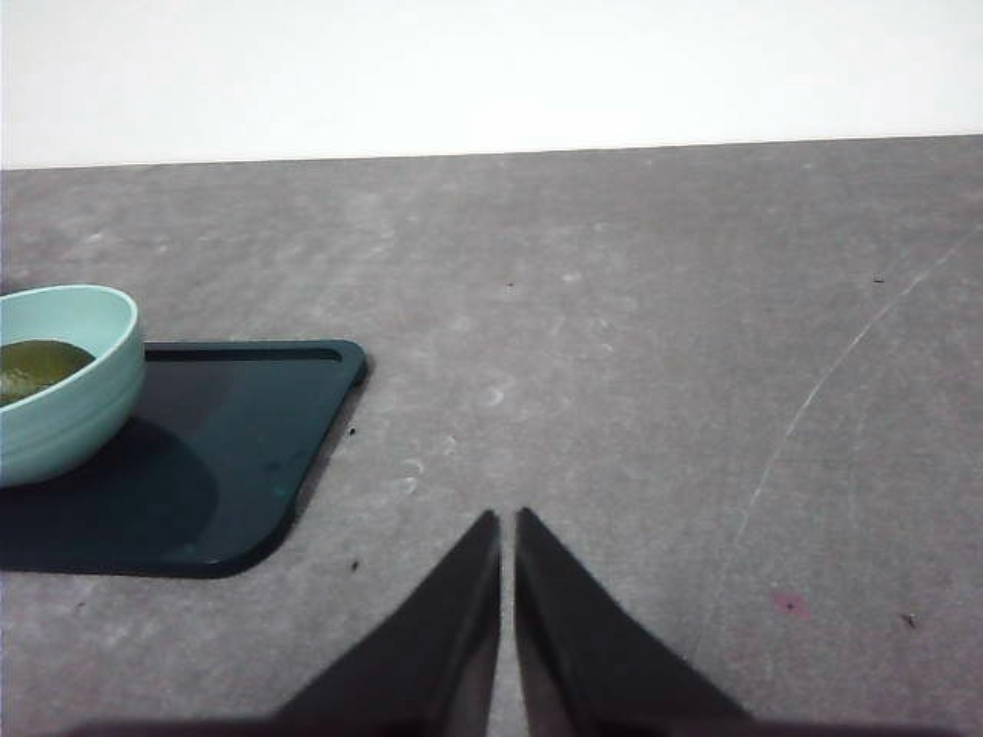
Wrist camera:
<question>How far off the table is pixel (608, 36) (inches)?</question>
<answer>3.8 inches</answer>
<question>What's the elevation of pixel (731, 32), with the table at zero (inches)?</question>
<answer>3.7 inches</answer>
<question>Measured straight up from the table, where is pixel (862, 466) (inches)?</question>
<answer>0.0 inches</answer>
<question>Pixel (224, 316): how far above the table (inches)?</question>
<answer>0.0 inches</answer>
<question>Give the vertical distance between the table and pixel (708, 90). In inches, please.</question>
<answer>1.9 inches</answer>
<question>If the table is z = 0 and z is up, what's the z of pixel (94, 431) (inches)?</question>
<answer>1.2 inches</answer>
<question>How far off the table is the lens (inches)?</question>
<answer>8.1 inches</answer>
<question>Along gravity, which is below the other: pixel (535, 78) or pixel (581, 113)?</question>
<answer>pixel (581, 113)</answer>
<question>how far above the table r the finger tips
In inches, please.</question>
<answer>4.5 inches</answer>
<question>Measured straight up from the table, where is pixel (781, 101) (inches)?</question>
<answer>1.4 inches</answer>
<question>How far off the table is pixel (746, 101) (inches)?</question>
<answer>1.5 inches</answer>
